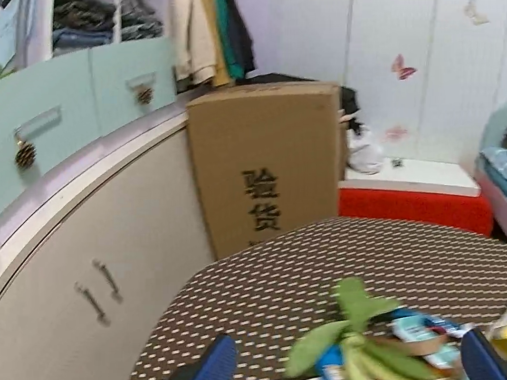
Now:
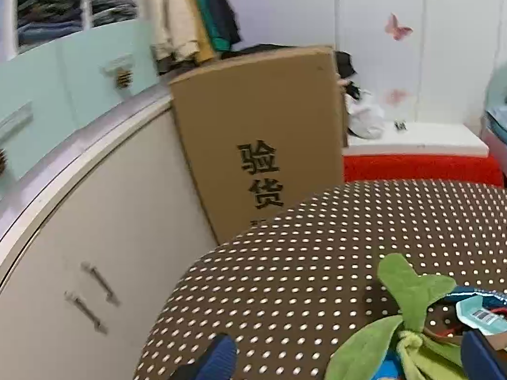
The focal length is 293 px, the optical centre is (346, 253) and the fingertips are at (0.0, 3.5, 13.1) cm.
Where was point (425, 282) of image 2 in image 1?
[375, 301]
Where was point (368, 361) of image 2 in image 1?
[317, 349]
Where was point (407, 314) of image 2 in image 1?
[354, 321]
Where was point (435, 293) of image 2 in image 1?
[379, 310]
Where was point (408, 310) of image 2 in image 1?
[355, 316]
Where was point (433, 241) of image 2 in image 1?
[394, 271]
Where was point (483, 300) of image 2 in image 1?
[422, 320]
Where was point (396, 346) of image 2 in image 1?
[341, 342]
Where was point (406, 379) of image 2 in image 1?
[345, 367]
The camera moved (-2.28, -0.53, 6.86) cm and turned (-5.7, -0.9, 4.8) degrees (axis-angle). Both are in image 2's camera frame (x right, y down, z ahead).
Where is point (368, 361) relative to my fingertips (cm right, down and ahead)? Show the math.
Same point in image 1: (317, 349)
Lens distortion: small
Without the rotation = (317, 349) rotated by (5.7, 0.9, -4.8) degrees = (329, 319)
Parallax in y = 319 - 361 = -42 px
Pixels from centre = 319 - 253 = 66 px
Depth = (focal length * move down - pixels from centre * move ahead) / parallax = (293 * (-0.53) - 66 * 6.86) / (-42) = (-155.29 - 452.76) / (-42) = -608.05 / (-42) = 14.5 cm
Right of the camera: about 1.1 cm
Down from the camera: about 5.6 cm
From the fingertips = (right, down, depth) - fingertips = (1.1, 5.6, 14.5) - (0.0, 3.5, 13.1) = (1.1, 2.1, 1.4) cm
Would closing now pinch that exact spot? no
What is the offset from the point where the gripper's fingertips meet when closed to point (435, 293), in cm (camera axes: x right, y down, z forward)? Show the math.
Same point in image 1: (379, 310)
Lens distortion: small
Without the rotation = (379, 310) rotated by (5.7, 0.9, -4.8) degrees = (387, 277)
Parallax in x = 387 - 435 = -48 px
Pixels from centre = 387 - 346 = 41 px
Depth = (focal length * move right - pixels from centre * move ahead) / parallax = (293 * (-2.28) - 41 * 6.86) / (-48) = (-668.04 - 281.26) / (-48) = -949.3 / (-48) = 19.8 cm
Right of the camera: about 6.2 cm
Down from the camera: about 2.9 cm
From the fingertips = (right, down, depth) - fingertips = (6.2, 2.9, 19.8) - (0.0, 3.5, 13.1) = (6.2, -0.6, 6.7) cm
Would closing now pinch that exact spot? no
